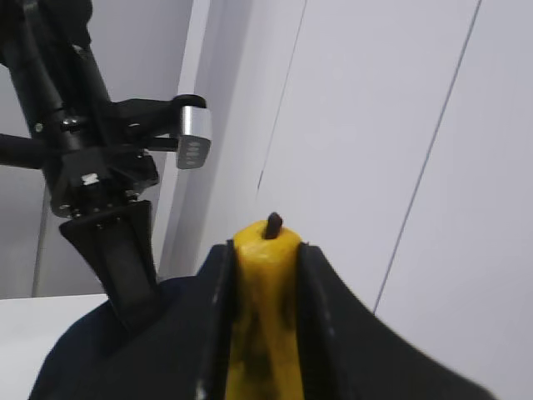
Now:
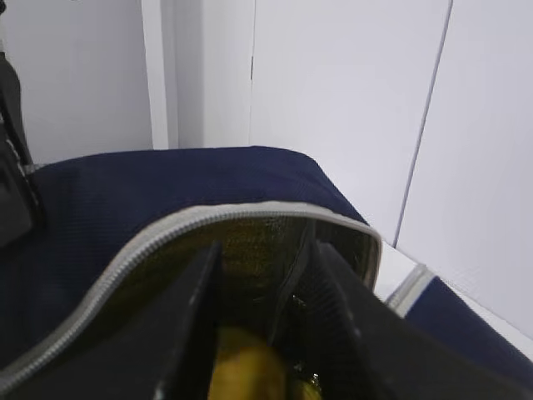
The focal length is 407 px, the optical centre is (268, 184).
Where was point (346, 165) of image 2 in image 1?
hidden
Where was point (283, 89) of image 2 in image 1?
[285, 207]
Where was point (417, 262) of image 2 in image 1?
hidden
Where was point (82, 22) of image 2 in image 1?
hidden
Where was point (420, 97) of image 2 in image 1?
[391, 244]
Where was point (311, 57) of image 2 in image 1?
[312, 189]
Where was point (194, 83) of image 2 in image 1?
[208, 180]
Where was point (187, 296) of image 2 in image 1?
on the gripper
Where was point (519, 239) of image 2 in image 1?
hidden
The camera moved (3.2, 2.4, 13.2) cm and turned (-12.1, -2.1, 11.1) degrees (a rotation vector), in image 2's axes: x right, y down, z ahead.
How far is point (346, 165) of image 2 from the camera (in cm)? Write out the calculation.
Match in image 1: hidden, so can't triangulate
Estimated depth ~ 61.0 cm
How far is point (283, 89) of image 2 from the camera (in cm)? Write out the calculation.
Match in image 1: (285, 207)
Lens distortion: small
Without the rotation = (285, 207) rotated by (12.1, 2.1, -11.1) degrees = (296, 116)
Shift in y = 116 - 89 = 27 px
Pixels from centre = 116 - 184 = -68 px
Depth = (focal length * move down - pixels from centre * move ahead) / shift = (407 * 2.4 - (-68) * 13.2) / 27 = (976.8 - (-897.6)) / 27 = 1874.4 / 27 = 69.4 cm
